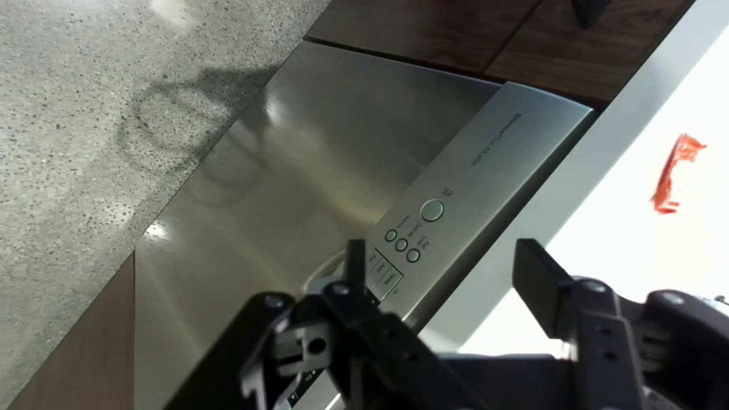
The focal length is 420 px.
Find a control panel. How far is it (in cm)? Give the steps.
Pixel: (478, 171)
Edge pixels: (379, 300), (547, 95)
Span in pixels = sqrt((547 - 379)^2 + (300 - 95)^2) = 265 px
True span: about 23.1 cm
Distance from the camera = focal length * true span / span in pixels = 420 * 23.1 / 265 = 36.6 cm
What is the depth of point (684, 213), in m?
0.380
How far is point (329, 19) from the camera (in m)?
0.905
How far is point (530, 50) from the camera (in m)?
0.426
